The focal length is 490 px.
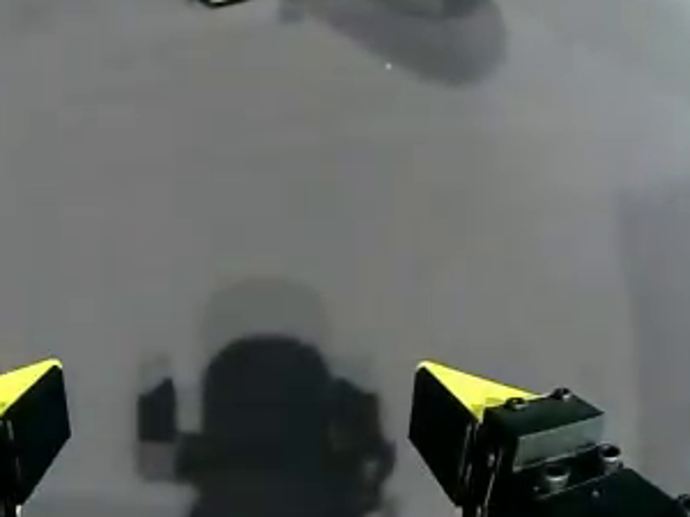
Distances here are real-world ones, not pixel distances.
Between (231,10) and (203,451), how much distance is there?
266 mm

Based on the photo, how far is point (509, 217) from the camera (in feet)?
0.92

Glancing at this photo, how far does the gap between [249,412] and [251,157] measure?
140mm

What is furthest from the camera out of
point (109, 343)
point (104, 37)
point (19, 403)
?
point (104, 37)

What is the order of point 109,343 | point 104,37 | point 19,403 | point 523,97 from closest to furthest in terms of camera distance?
1. point 19,403
2. point 109,343
3. point 104,37
4. point 523,97

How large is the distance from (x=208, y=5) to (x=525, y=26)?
0.22 meters

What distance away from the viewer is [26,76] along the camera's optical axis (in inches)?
9.73

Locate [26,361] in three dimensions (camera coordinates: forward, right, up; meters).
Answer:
(0.227, -0.175, -0.065)

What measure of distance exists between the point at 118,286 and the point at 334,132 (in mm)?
150

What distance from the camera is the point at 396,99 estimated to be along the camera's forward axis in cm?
28.0

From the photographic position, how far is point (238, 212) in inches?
10.12

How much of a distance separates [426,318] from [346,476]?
9.7 cm

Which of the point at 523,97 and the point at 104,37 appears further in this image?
the point at 523,97

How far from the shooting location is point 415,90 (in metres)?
0.28

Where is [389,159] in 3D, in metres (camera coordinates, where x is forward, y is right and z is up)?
(0.274, 0.027, 0.056)

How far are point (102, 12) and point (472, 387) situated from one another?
310 mm

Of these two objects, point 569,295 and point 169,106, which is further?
point 569,295

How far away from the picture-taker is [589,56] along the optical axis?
31.0 centimetres

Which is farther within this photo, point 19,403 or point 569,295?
point 569,295

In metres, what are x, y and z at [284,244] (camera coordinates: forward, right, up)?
(0.259, -0.033, 0.007)

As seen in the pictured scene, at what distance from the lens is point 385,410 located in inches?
10.06

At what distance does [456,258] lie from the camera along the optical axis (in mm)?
272

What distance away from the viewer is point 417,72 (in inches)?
11.21
